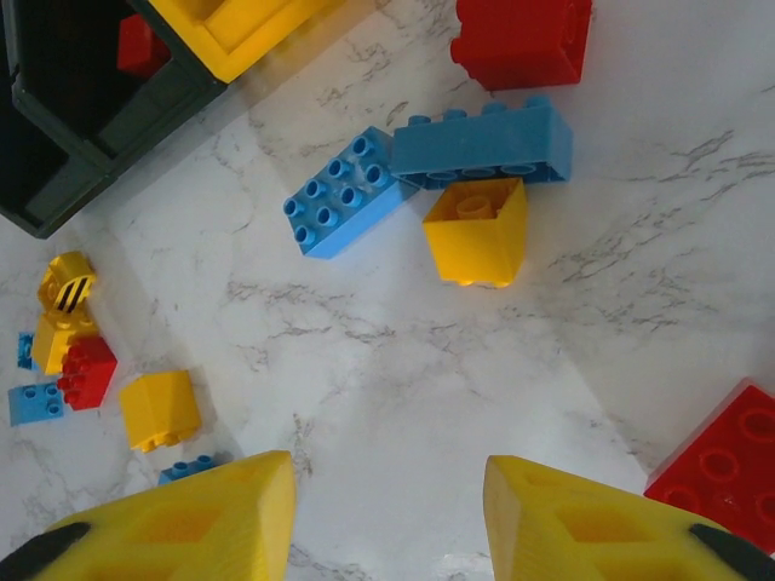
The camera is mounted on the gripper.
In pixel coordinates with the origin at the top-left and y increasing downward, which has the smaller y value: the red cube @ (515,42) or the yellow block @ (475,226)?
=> The red cube.
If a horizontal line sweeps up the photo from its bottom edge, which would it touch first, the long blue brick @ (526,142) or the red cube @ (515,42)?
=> The long blue brick.
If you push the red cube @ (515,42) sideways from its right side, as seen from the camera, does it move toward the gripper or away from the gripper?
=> Toward the gripper.
